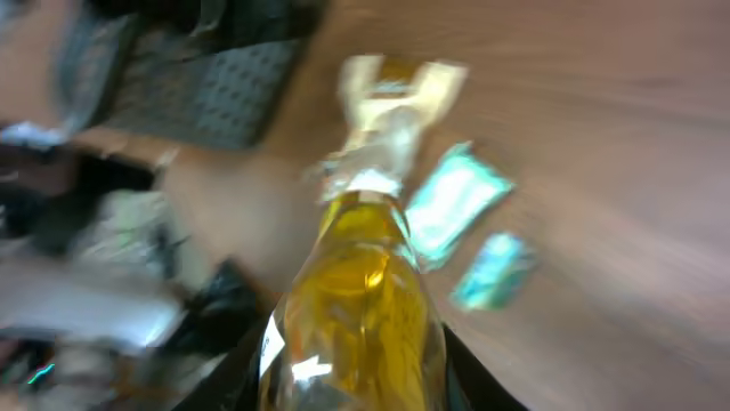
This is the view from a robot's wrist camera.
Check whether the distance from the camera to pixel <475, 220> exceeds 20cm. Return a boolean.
True
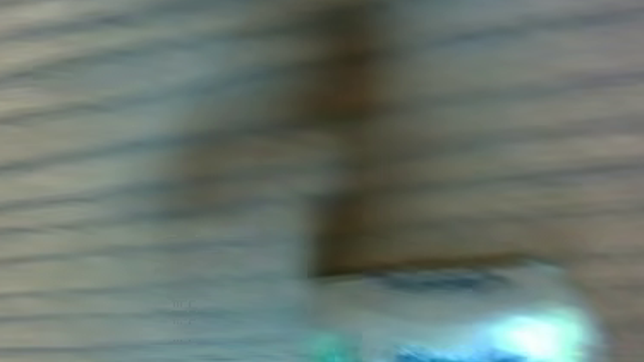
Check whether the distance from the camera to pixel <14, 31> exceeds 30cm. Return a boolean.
False
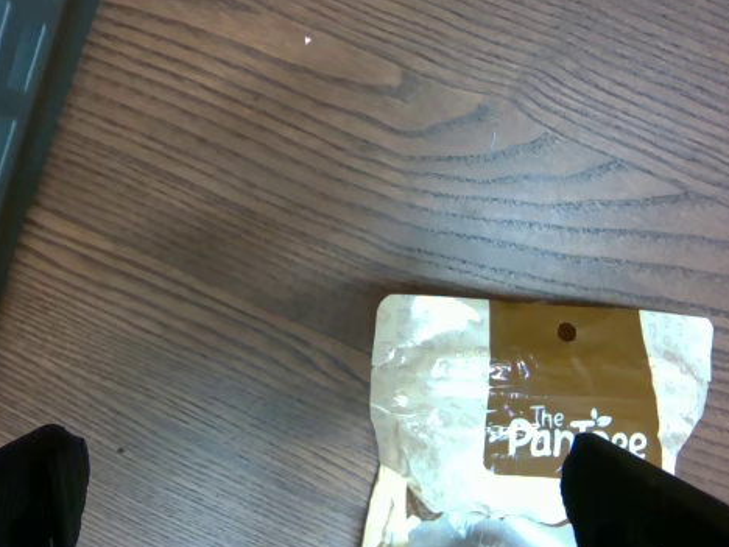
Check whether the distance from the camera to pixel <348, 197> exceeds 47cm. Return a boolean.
False
